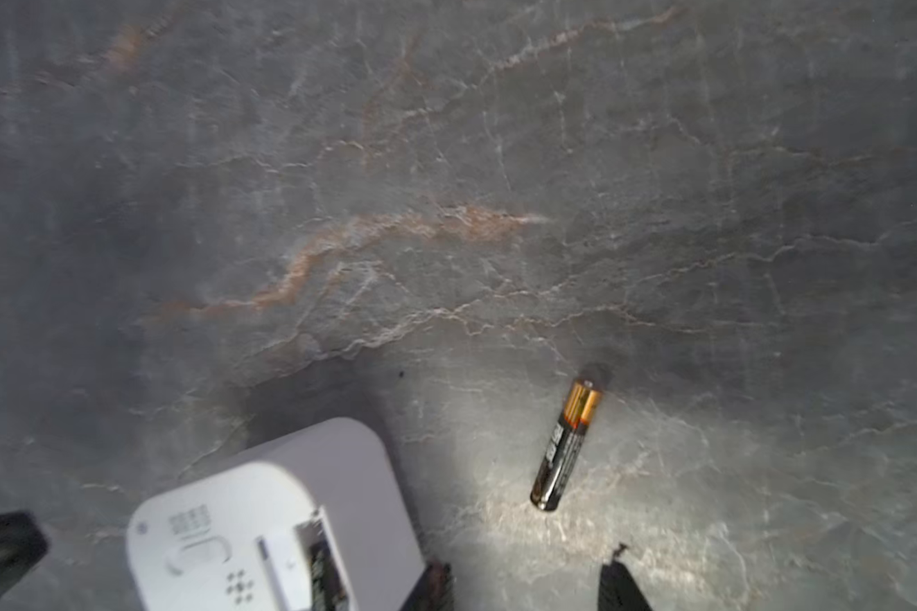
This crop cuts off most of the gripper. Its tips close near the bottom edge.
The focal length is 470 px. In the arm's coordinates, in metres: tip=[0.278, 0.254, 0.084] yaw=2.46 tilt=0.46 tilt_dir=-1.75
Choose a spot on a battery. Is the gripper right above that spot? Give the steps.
Battery: at (583, 396)
Spot straight below the gripper: (566, 481)
Gap right in the picture ≈ 0.006 m
Gap up in the picture ≈ 0.026 m
Picture right, in the arm's axes = (cos(yaw), sin(yaw)) = (cos(2.46), sin(2.46)) = (-0.777, 0.630)
Picture up, in the arm's axes = (-sin(yaw), cos(yaw)) = (-0.630, -0.777)
Move = gap right * picture right + gap up * picture up = 0.006 * (-0.777, 0.630) + 0.026 * (-0.630, -0.777) = (-0.021, -0.016) m
Target = tip + move = (0.278, 0.254) + (-0.021, -0.016) = (0.257, 0.238) m
Length of the move = sqrt((-0.021)^2 + (-0.016)^2) = 0.026 m
Lined up (within 0.02 m)? 0.026 >= 0.02, so no
